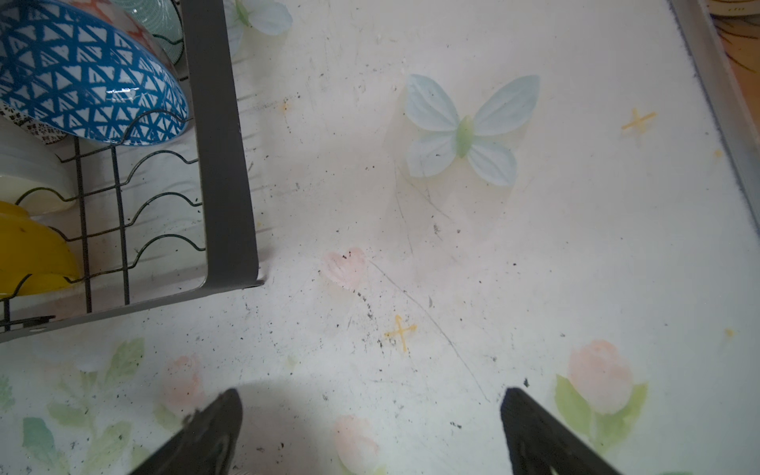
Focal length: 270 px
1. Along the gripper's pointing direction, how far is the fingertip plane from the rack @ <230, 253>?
Estimated 99 millimetres.
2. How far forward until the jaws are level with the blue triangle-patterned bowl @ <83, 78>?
Close to 197 millimetres.
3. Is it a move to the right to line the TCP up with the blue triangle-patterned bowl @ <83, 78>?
no
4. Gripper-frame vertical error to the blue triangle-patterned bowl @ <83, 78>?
It's 109 millimetres up in the gripper's frame.
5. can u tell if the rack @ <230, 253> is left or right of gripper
Left for the rack @ <230, 253>.
